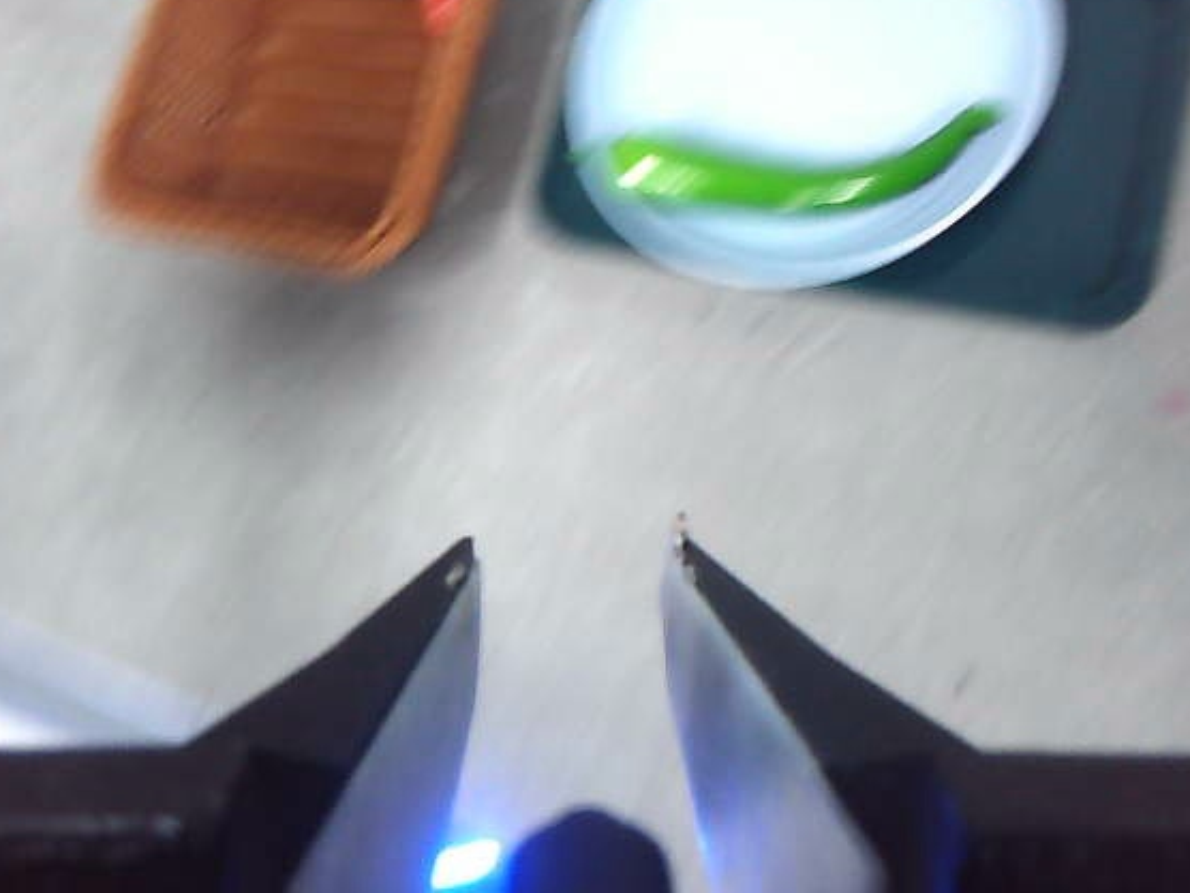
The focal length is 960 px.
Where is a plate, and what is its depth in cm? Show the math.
Position in the image: (810, 13)
Edges: (568, 77), (1058, 77)
Span in the image = 1058 − 568 = 490 px
True span ≈ 20.3 cm
Depth = focal length × true span ÷ span in the image = 960 × 20.3 ÷ 490 = 39.8 cm
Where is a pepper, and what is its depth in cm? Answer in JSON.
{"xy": [673, 174], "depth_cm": 40.8}
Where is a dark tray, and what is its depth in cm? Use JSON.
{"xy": [1062, 240], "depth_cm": 38.8}
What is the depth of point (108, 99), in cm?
58.6
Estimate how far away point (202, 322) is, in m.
0.523
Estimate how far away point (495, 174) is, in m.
0.484
